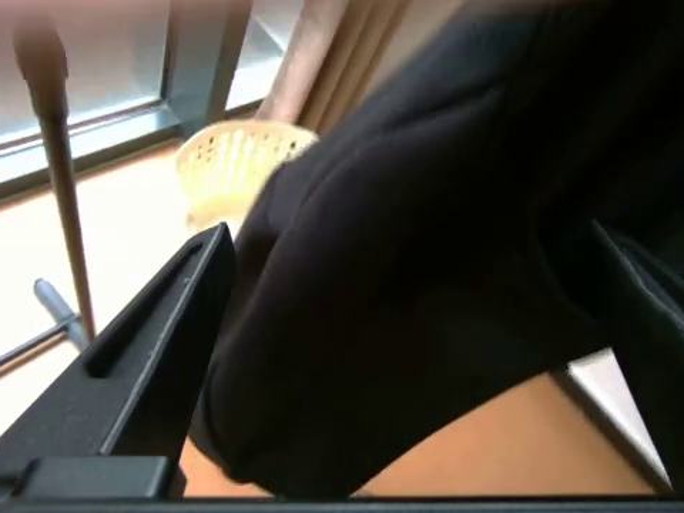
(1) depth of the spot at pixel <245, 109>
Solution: About 154.1 centimetres.
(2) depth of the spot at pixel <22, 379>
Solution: About 100.1 centimetres.
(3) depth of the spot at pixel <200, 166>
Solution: About 119.3 centimetres.
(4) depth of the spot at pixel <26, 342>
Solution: About 102.9 centimetres.
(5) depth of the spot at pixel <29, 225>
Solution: About 117.4 centimetres.
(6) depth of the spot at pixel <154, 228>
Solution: About 129.2 centimetres.
